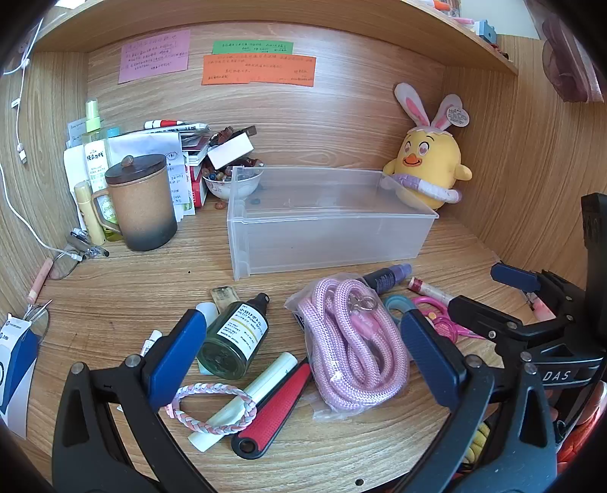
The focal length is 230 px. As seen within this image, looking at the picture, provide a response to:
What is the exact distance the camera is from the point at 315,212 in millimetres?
390

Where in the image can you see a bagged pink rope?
(353,341)

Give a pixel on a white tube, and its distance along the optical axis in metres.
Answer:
(271, 377), 0.154 metres

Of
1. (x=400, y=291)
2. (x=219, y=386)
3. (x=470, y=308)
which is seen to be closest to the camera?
(x=470, y=308)

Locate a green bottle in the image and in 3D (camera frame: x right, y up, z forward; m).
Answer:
(233, 338), at (-0.046, -0.061, 0.140)

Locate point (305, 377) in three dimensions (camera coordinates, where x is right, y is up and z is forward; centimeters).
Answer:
(0.1, -10.1, 15.8)

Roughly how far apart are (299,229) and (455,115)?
0.437m

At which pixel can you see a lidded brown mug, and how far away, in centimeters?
(140,205), 23.2 centimeters

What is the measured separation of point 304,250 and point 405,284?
135 millimetres

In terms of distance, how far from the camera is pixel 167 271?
0.248 m

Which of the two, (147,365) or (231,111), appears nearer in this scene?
(147,365)

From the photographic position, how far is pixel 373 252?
284 millimetres

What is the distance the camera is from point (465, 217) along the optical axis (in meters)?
0.422

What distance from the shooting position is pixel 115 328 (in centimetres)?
17.0

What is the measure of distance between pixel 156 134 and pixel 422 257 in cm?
41.8

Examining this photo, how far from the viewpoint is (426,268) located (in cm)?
29.8

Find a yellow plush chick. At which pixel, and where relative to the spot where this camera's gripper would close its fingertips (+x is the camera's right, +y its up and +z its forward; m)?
[429,163], offset (0.235, 0.188, 0.242)

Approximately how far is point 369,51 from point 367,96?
0.107 meters

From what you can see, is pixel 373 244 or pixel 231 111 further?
pixel 231 111

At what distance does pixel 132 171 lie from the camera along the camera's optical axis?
20.9cm

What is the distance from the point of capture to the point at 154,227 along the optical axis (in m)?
0.259

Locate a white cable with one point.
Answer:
[19,150]

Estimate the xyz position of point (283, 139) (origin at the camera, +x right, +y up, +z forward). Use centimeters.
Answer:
(-3.9, 21.0, 42.9)
